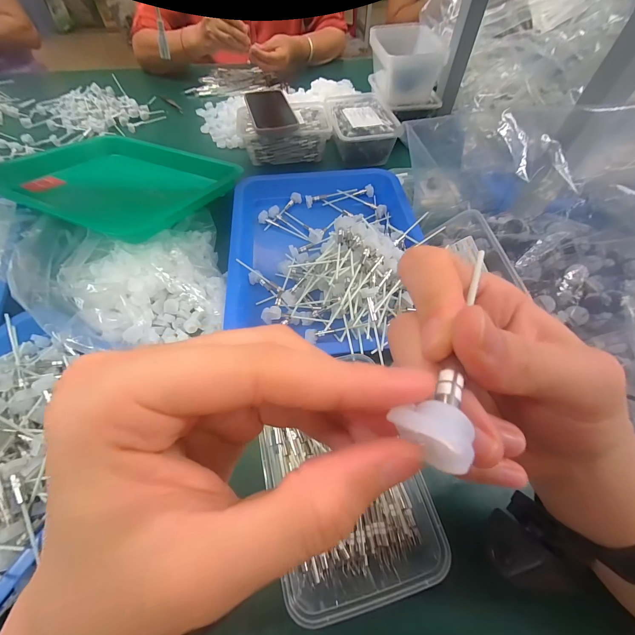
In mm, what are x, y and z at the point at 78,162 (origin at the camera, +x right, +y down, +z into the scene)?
(-433, -280, 533)

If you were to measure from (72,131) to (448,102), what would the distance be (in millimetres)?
765

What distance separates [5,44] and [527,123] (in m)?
1.444

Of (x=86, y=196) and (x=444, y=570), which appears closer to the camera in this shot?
(x=444, y=570)

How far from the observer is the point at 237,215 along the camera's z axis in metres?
0.435

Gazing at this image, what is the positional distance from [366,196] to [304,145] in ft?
0.530

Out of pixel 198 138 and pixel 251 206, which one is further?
pixel 198 138

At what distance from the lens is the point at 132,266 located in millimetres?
360

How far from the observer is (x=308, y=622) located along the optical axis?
18.1cm

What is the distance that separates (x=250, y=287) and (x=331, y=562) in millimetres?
296

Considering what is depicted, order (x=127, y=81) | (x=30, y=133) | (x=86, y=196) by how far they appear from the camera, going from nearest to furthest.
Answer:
(x=86, y=196) → (x=30, y=133) → (x=127, y=81)

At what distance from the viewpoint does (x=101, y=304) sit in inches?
13.17

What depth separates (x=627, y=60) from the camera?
0.921ft

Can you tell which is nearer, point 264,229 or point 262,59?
point 264,229

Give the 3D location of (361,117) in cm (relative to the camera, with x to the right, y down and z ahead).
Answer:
(8.2, -36.7, 54.1)

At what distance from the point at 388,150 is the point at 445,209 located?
0.198m

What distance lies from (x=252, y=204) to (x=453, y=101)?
45.5 cm

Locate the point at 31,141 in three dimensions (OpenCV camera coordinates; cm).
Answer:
(-58.1, -35.9, 60.0)

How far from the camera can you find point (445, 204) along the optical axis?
43.5 centimetres

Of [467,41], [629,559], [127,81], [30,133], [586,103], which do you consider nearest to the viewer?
[629,559]

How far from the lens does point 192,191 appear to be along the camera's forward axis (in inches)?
19.66

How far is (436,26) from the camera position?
59.2 centimetres

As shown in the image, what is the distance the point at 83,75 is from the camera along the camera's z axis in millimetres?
972
